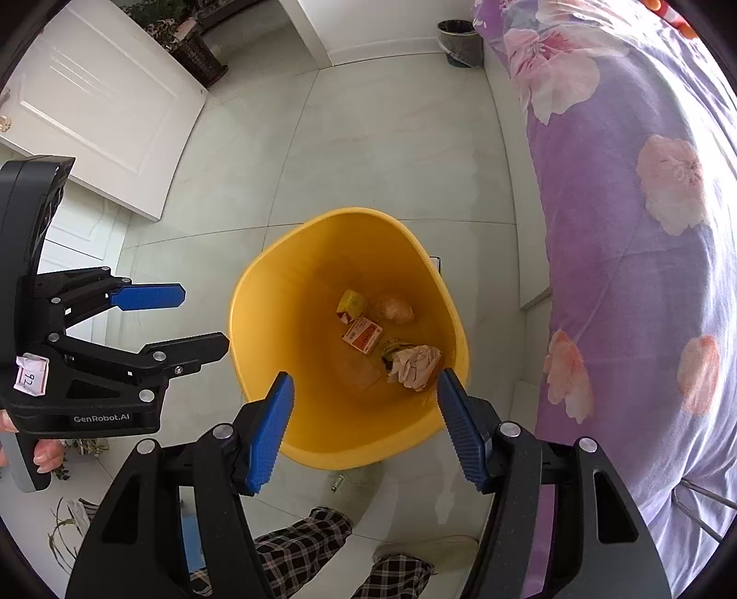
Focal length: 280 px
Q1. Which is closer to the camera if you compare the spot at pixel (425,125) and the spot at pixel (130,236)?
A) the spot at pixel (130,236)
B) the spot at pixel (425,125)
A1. B) the spot at pixel (425,125)

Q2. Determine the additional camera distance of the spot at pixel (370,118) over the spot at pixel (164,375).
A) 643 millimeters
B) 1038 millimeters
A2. A) 643 millimeters

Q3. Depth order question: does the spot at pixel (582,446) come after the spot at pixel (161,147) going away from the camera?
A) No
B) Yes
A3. A) No

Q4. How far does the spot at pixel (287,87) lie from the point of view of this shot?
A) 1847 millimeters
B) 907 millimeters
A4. B) 907 millimeters

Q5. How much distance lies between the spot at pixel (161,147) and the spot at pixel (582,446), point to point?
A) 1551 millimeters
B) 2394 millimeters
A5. A) 1551 millimeters

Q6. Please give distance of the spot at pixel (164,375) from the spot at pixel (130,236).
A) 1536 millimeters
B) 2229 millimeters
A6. A) 1536 millimeters

